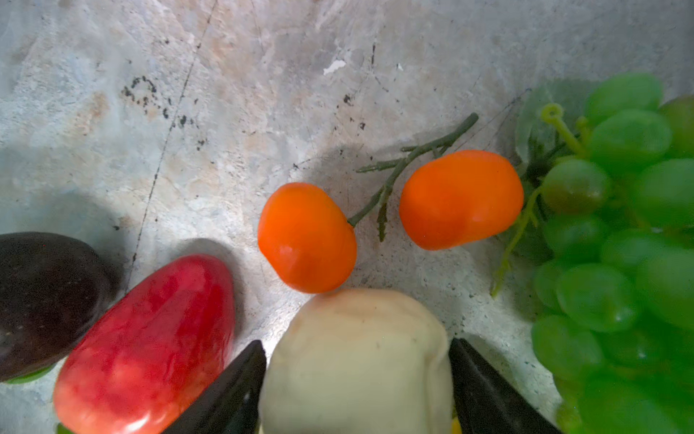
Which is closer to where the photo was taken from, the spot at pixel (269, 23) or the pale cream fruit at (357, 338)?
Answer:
the pale cream fruit at (357, 338)
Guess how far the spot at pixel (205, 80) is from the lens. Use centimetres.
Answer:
approximately 12.8 centimetres
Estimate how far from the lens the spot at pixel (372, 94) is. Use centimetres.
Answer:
approximately 11.8 centimetres
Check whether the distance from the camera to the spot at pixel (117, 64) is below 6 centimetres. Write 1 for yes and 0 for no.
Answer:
0
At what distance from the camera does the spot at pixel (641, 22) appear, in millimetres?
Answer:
approximately 103 millimetres
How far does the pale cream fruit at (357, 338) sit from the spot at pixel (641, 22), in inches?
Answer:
approximately 6.5 inches
